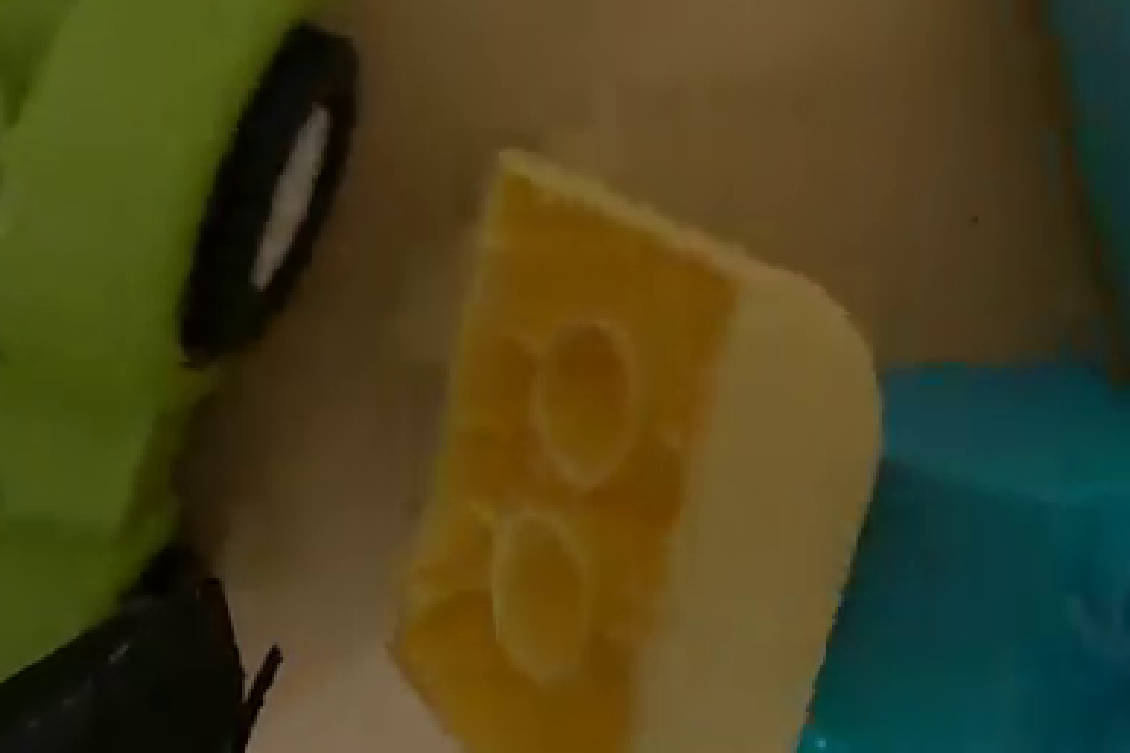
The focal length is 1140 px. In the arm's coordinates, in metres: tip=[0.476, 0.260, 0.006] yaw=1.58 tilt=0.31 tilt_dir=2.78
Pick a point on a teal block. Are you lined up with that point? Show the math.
Teal block: at (1029, 617)
Going straight down, the gripper lands at: (717, 646)
Error right in the image ≈ 0.024 m
Error up in the image ≈ 0.005 m
Image right, in the arm's axes = (cos(yaw), sin(yaw)) = (cos(1.58), sin(1.58)) = (-0.009, 1.000)
Image up, in the arm's axes = (-sin(yaw), cos(yaw)) = (-1.000, -0.009)
Move = error right * image right + error up * image up = 0.024 * (-0.009, 1.000) + 0.005 * (-1.000, -0.009) = (-0.005, 0.024) m
Goal = tip + move = (0.476, 0.260) + (-0.005, 0.024) = (0.471, 0.284) m
Length of the move = sqrt((-0.005)^2 + 0.024^2) = 0.025 m
Lined up (within 0.02 m)? 0.025 >= 0.02, so no
